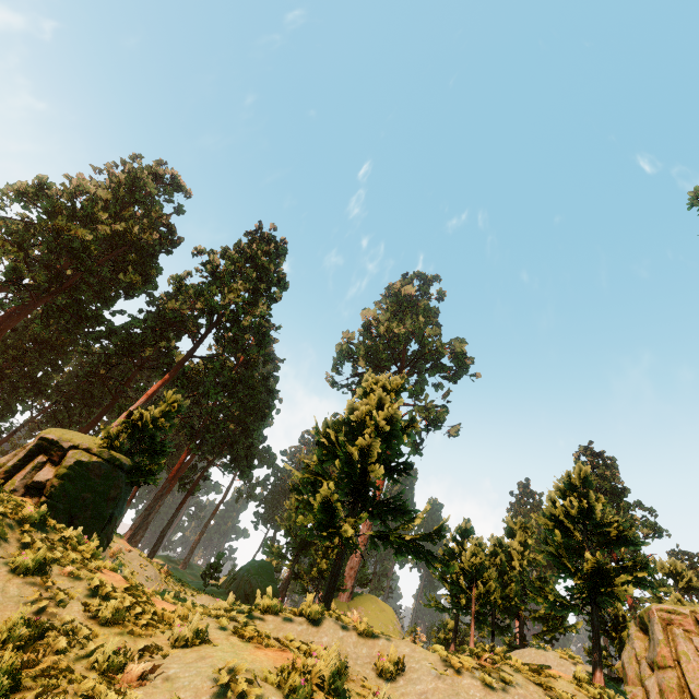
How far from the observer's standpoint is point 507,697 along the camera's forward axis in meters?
6.71

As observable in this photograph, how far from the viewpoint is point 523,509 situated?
62812mm

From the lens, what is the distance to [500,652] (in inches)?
332

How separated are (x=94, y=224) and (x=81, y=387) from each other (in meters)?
18.7

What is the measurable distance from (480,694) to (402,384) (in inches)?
465

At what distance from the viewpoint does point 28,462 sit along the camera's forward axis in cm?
1188

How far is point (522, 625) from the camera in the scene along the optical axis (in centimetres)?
2262

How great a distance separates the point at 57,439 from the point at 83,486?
1917 millimetres

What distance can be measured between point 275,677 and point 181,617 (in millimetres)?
2995

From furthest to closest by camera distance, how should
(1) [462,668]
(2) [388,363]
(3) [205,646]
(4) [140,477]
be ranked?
(2) [388,363] > (4) [140,477] > (1) [462,668] > (3) [205,646]

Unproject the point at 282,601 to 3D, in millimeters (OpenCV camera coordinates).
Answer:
(-6829, 25594, 35531)

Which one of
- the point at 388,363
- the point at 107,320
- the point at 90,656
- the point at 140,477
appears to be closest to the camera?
the point at 90,656

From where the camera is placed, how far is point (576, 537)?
11039 mm

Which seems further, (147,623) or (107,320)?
(107,320)

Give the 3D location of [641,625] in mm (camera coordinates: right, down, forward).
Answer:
(13506, 12748, 16156)

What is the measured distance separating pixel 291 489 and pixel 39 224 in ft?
110

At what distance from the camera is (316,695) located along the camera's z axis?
5.22m

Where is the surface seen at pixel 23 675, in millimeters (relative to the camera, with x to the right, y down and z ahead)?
(-4281, 4281, 4590)

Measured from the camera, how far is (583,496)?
11258 mm

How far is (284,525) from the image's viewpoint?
39.3 metres

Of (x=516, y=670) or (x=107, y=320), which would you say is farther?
(x=107, y=320)

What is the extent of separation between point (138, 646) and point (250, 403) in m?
34.4

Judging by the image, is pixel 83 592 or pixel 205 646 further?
pixel 83 592
